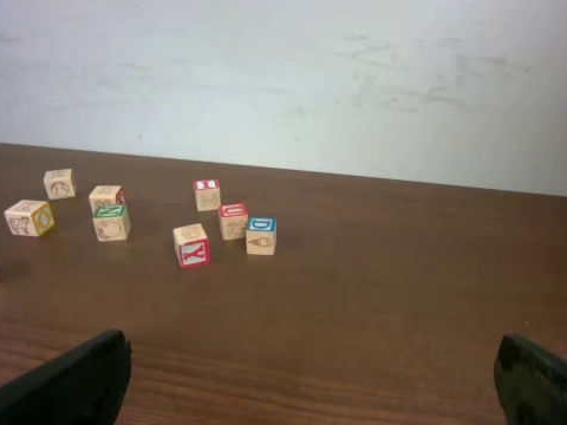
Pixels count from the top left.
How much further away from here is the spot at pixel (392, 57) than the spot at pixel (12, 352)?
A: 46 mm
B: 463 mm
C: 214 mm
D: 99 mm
C
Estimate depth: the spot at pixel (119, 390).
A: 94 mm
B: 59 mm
A
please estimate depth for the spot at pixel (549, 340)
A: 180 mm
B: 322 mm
B
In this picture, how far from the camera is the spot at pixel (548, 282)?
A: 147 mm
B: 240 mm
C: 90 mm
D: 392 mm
D
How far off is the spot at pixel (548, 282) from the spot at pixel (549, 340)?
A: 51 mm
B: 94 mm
B
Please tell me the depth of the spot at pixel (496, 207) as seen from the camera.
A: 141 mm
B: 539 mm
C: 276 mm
B
